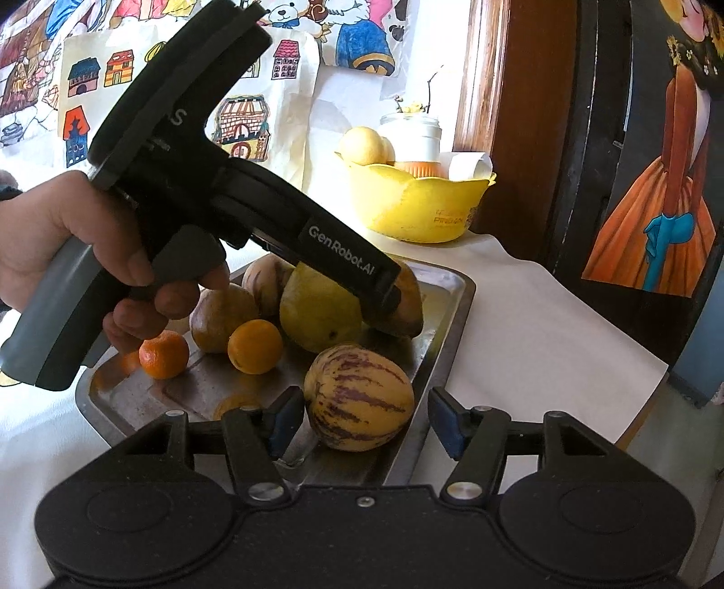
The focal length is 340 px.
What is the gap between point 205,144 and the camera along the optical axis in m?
0.099

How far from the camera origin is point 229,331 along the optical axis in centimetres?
20.2

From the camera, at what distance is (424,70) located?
17.51 inches

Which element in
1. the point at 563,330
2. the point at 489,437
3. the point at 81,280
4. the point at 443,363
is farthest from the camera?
the point at 563,330

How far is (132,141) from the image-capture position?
7.8cm

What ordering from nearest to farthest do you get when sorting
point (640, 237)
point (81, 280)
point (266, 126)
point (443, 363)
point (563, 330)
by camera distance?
point (81, 280), point (443, 363), point (563, 330), point (266, 126), point (640, 237)

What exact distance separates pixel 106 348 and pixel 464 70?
22.04 inches

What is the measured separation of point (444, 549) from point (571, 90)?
2.319 feet

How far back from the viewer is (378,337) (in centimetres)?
24.3

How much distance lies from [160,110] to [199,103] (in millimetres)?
16

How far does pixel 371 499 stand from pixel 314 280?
164mm

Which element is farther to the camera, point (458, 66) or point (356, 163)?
point (458, 66)

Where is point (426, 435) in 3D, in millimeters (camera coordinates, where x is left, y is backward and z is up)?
(-30, -157, -60)

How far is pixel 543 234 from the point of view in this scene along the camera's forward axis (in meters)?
0.603

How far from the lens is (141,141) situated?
0.262ft

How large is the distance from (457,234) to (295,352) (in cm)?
28.2

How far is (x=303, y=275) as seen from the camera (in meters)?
0.211

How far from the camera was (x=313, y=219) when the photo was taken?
0.118 meters

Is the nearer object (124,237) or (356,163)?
(124,237)

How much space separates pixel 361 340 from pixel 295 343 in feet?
0.152

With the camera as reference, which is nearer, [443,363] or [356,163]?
[443,363]

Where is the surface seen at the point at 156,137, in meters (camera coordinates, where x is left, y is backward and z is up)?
(0.070, -0.086, 0.059)

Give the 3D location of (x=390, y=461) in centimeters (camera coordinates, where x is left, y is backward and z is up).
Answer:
(-1.1, -14.4, -6.8)
